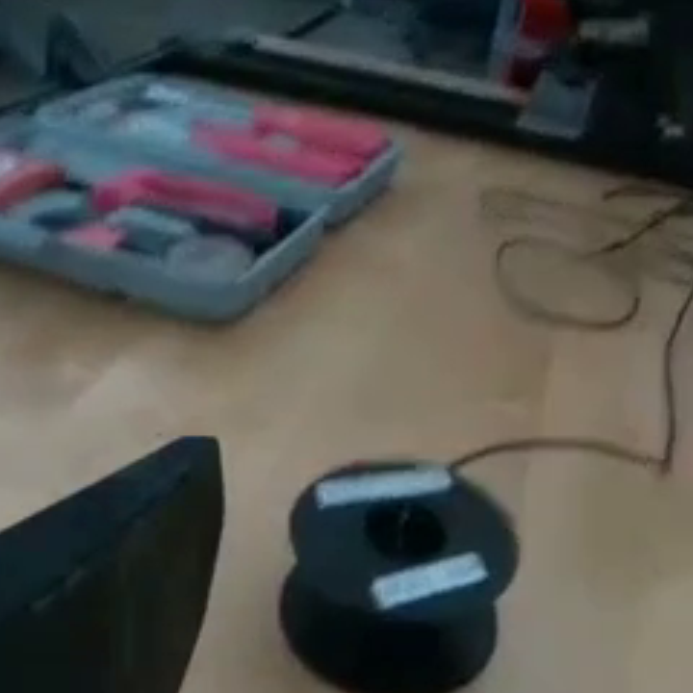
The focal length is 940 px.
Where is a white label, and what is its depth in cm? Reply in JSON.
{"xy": [449, 573], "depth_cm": 26.3}
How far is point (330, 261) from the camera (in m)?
0.500
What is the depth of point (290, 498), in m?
0.330
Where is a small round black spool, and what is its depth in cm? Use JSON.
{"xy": [402, 654], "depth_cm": 25.5}
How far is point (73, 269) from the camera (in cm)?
42.0
